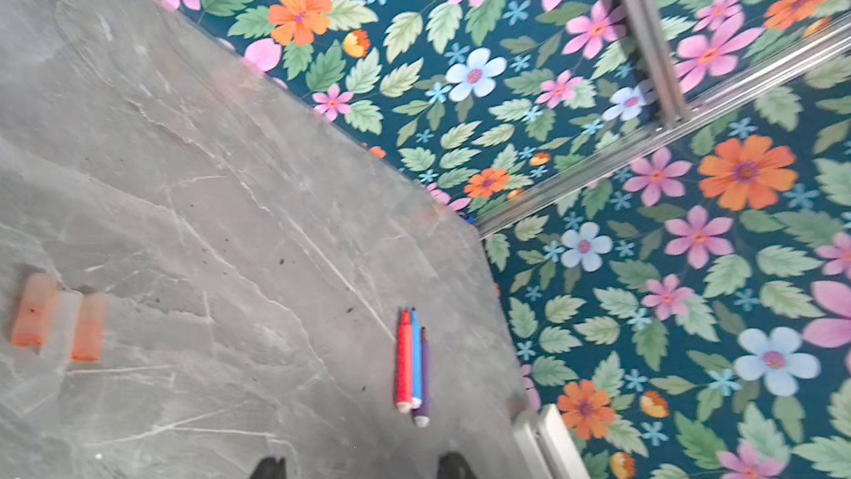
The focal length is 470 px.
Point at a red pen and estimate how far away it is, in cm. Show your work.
Position in the image: (403, 339)
Endpoints: (403, 413), (407, 310)
Size in pixels = √((407 − 403)² + (413 − 310)²) = 103 px
Physical size ≈ 11.6 cm
Distance = focal length × physical size / size in pixels = 470 × 11.6 / 103 = 52.9 cm
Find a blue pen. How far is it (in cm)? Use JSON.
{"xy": [417, 391], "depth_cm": 51.0}
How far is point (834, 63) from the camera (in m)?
0.716
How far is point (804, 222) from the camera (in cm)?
68.2
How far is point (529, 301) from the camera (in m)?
0.905
